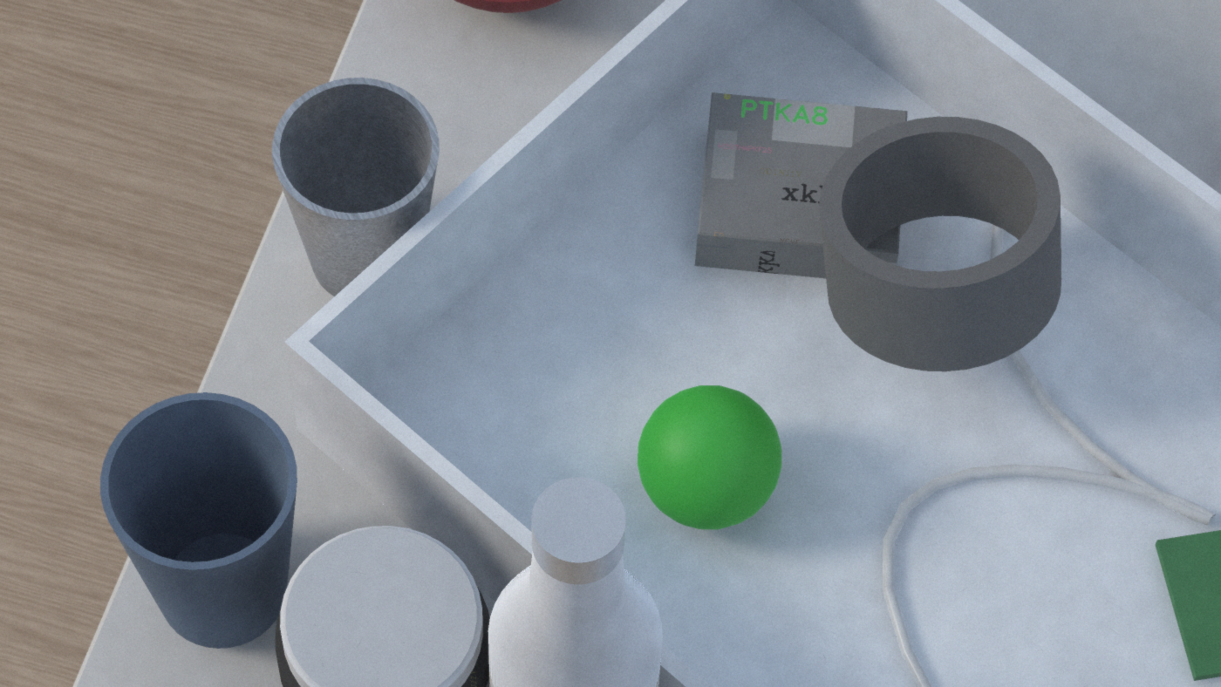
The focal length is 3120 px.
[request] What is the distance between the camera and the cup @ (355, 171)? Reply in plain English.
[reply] From where the picture was taken, the cup @ (355, 171) is about 1.28 meters away.
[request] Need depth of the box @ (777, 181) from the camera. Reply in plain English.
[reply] The range from the camera to the box @ (777, 181) is 1.29 meters.
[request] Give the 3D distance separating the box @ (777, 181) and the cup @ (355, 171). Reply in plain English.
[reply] The segment joining the box @ (777, 181) and the cup @ (355, 171) has a length of 0.17 meters.
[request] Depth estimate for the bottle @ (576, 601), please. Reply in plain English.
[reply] The distance from the camera to the bottle @ (576, 601) is 1.01 meters.
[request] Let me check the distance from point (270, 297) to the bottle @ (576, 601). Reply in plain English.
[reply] The bottle @ (576, 601) lies at a distance from point (270, 297) of about 0.32 meters.
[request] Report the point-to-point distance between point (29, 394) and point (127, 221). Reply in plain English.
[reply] Between point (29, 394) and point (127, 221), the distance is 0.14 meters.
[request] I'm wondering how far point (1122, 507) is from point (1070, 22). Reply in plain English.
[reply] The straight-line distance between point (1070, 22) and point (1122, 507) is 0.24 meters.
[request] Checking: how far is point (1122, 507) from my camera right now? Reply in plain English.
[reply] Measured from the camera, point (1122, 507) is 1.25 meters away.
